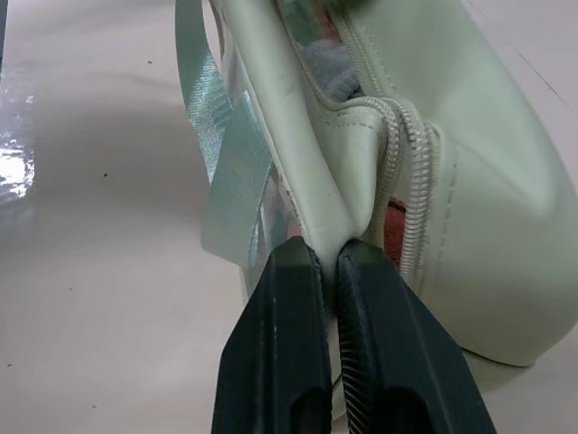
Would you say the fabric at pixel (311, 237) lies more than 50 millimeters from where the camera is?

Yep.

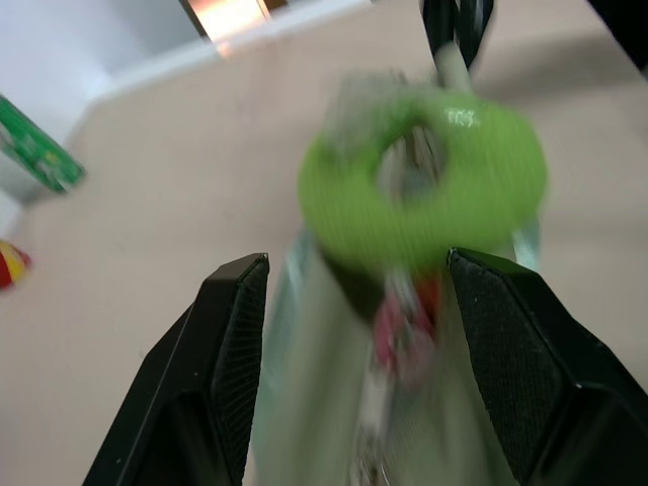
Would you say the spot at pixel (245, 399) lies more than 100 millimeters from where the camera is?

Nope.

